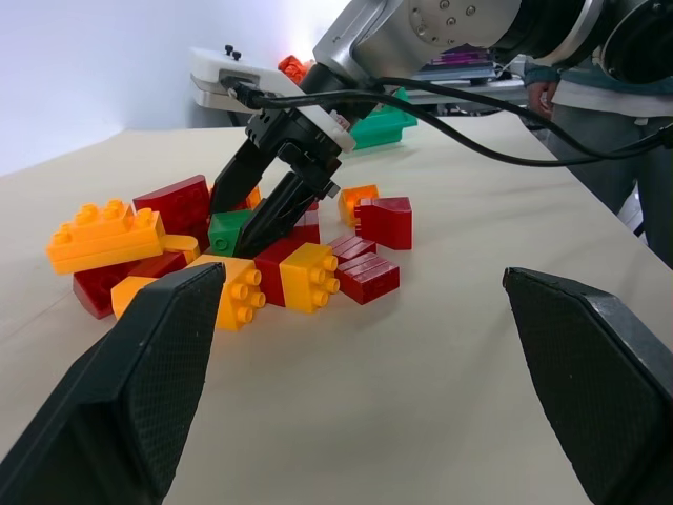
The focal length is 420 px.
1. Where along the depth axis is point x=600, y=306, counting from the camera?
Roughly 3 inches
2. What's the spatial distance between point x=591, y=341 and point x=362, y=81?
Roughly 9 inches
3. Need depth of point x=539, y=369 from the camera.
Roughly 3 inches
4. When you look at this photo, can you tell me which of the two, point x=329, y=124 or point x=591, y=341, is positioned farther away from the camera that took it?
Point x=329, y=124
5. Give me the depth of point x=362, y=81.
Roughly 10 inches
